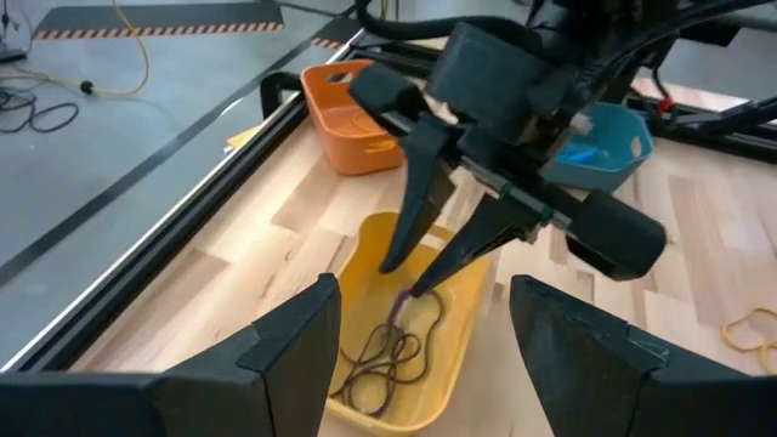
The gap between the jaw tips and the orange basket at (362, 151) is about 12.1 inches.
The left/right displacement of the yellow basket at (370, 289) relative to the tool tip is 1.1 inches to the left.
The yellow basket at (370, 289) sits 13.0 inches from the camera.
